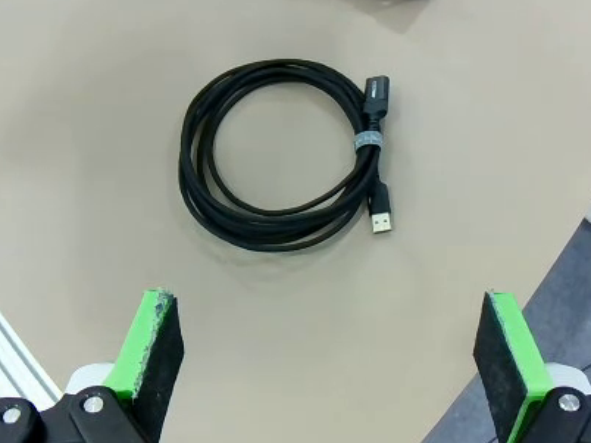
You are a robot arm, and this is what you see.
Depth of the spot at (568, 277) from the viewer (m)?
1.151 m

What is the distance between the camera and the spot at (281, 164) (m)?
0.385 m

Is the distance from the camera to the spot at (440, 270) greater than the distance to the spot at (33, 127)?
No

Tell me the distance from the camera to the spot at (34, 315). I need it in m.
0.379 m

